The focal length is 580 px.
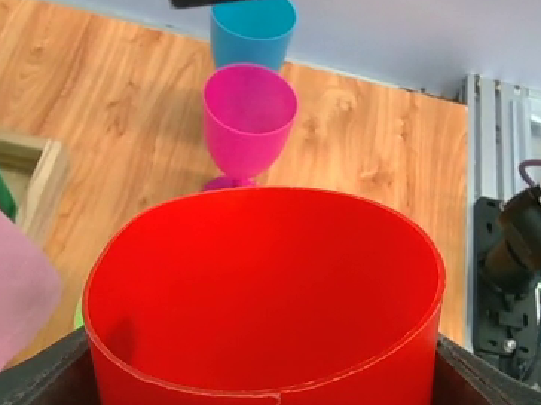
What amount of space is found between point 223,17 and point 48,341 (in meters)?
0.36

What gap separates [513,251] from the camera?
0.59m

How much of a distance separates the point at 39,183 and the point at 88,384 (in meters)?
0.50

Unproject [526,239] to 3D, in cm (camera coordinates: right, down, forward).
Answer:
(24.5, 3.6, 55.1)

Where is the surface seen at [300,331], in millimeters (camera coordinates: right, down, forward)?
(9, 38, 167)

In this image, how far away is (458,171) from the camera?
73.7 cm

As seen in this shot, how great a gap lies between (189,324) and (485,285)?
1.795 feet

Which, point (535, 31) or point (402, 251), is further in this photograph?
point (535, 31)

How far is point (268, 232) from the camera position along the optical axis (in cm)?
16.3

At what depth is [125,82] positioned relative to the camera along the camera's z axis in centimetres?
73.1

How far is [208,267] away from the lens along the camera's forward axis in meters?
0.16

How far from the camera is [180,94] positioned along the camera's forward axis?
28.90 inches

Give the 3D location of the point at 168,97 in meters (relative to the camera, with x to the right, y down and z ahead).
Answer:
(-0.125, -0.127, 0.729)

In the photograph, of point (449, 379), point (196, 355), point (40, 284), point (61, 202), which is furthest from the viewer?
point (61, 202)

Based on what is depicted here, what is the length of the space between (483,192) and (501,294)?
147mm

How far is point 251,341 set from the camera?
169 mm

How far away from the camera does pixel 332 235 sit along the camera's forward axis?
0.16 m

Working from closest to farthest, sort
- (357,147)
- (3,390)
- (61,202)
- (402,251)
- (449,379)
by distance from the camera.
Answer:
(3,390), (449,379), (402,251), (61,202), (357,147)

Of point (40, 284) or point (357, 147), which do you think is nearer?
point (40, 284)

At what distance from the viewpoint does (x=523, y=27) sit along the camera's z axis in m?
0.77

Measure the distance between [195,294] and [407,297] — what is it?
59mm

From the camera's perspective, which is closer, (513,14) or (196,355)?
(196,355)
